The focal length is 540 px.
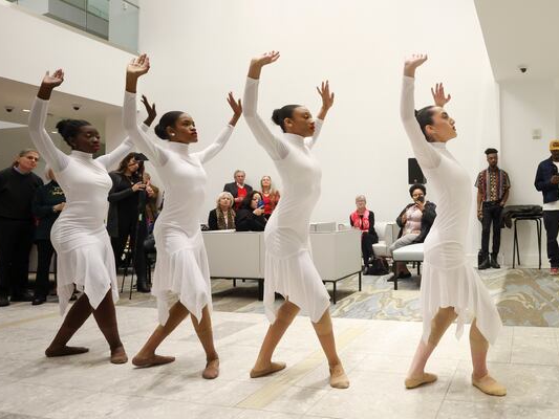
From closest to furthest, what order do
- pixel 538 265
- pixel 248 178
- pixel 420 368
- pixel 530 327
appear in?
1. pixel 420 368
2. pixel 530 327
3. pixel 538 265
4. pixel 248 178

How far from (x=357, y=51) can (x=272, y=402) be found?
7.77 meters

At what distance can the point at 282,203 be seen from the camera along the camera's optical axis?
2756 mm

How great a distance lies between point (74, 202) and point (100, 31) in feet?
23.6

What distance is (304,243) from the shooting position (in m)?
2.77

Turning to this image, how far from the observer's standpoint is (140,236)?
611cm

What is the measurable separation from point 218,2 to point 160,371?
29.0 ft

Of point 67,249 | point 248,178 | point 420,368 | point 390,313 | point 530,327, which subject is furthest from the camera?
point 248,178

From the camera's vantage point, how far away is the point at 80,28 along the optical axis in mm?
9021

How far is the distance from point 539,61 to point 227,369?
6.30 metres

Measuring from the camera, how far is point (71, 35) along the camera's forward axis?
8827 mm

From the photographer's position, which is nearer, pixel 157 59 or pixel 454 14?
pixel 454 14

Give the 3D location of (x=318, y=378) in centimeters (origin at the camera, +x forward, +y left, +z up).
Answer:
(279, -20, -87)

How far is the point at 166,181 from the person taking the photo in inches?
118

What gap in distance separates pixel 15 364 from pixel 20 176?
9.94ft

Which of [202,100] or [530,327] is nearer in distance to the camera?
[530,327]

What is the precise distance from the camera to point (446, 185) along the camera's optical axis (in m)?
2.51

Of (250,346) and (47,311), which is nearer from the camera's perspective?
(250,346)

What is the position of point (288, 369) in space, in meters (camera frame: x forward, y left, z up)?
(2.98, -0.05, -0.88)

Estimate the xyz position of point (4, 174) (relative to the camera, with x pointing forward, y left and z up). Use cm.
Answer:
(567, 285, 37)

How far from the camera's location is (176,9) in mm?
10674

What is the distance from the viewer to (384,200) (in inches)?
354

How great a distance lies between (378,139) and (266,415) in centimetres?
729
